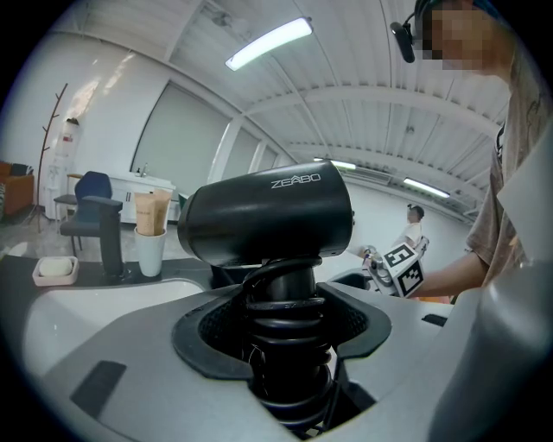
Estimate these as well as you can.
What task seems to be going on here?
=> A person wearing a head-mounted device seems to be using hand-held gear with printed markers to handle a black device at a counter.
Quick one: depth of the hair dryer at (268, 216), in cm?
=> Around 9 cm.
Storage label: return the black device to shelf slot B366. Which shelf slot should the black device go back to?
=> Slot B366
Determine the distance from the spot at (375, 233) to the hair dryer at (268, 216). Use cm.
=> Around 480 cm.
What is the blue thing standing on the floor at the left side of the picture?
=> It is a blue chair.
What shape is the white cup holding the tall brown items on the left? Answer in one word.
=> Cylindrical
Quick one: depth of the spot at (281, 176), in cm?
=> Around 10 cm.
